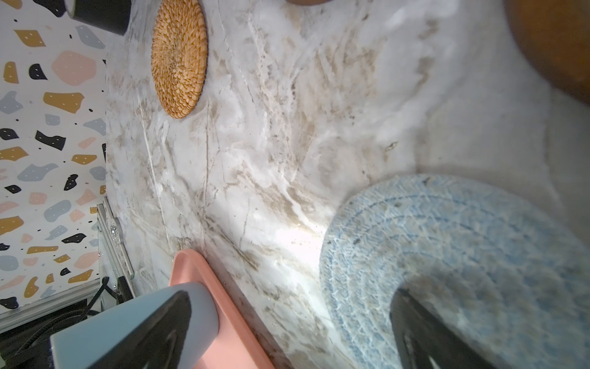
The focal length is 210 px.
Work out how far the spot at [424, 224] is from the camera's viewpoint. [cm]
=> Roughly 8.5 cm.
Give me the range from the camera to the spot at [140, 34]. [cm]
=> Roughly 25.6 cm.
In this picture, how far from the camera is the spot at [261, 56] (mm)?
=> Roughly 138 mm.
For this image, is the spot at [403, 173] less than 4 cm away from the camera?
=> No.
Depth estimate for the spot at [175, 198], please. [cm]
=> Roughly 24.5 cm.
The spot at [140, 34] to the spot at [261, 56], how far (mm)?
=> Roughly 224 mm.
